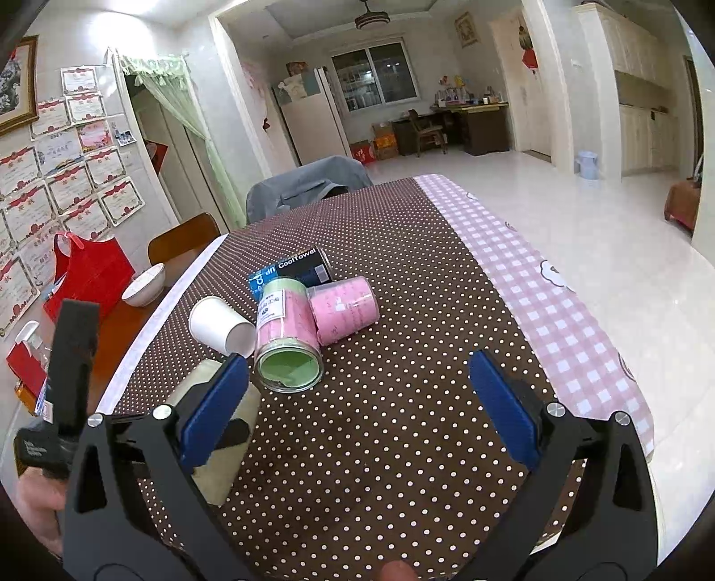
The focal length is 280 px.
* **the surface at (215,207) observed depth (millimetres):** 2246
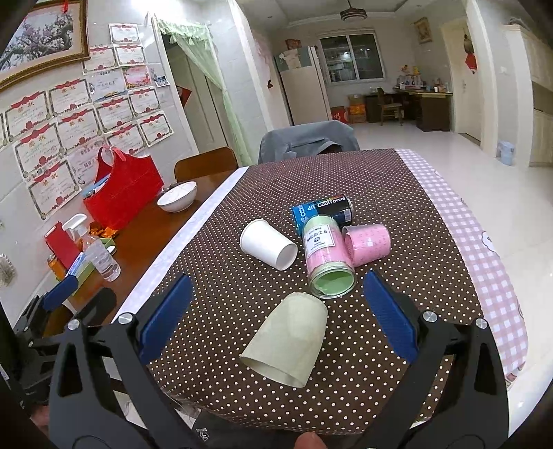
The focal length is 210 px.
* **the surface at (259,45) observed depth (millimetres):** 2256
